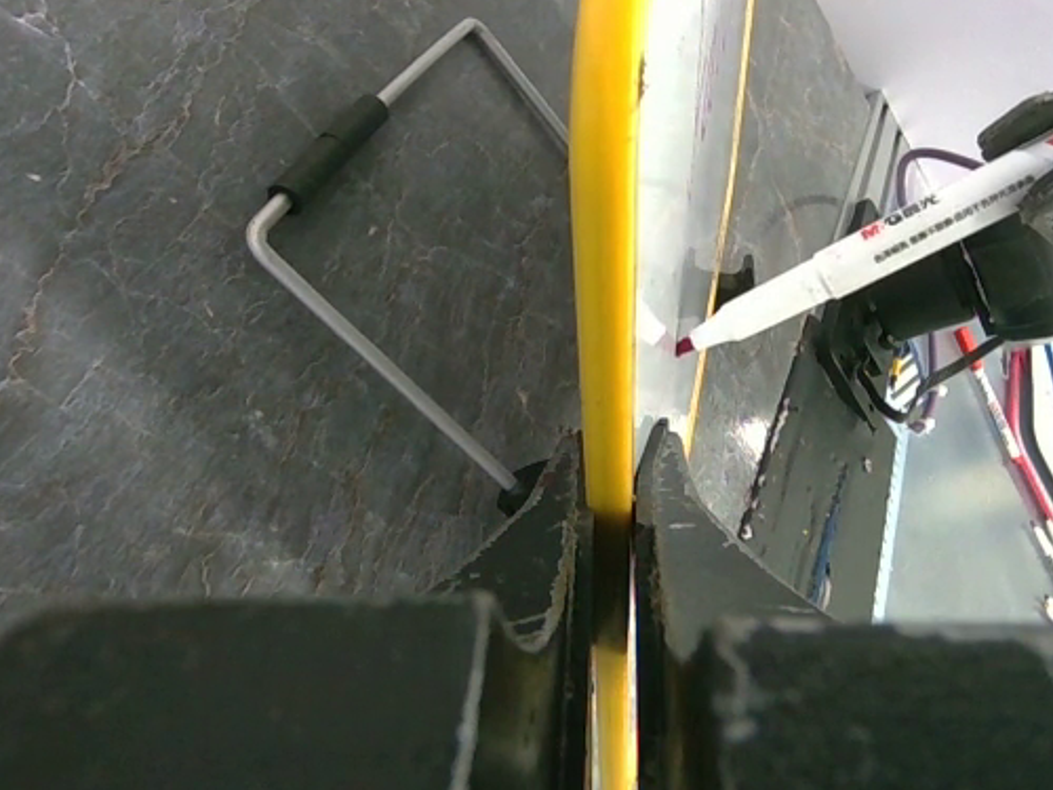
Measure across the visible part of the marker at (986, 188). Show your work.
True span ~ 1.0 cm
Edge pixels: (977, 170), (1002, 218)
Apparent span = sqrt((1002 - 977)**2 + (218 - 170)**2) = 54 px
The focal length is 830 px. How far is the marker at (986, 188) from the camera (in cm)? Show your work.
Depth = focal length * true span / apparent span = 830 * 1.0 / 54 = 15.4 cm
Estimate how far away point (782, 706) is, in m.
0.03
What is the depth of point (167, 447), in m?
0.19
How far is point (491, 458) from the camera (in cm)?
26.0
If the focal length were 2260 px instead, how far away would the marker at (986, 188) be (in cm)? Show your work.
Depth = focal length * true span / apparent span = 2260 * 1.0 / 54 = 41.9 cm
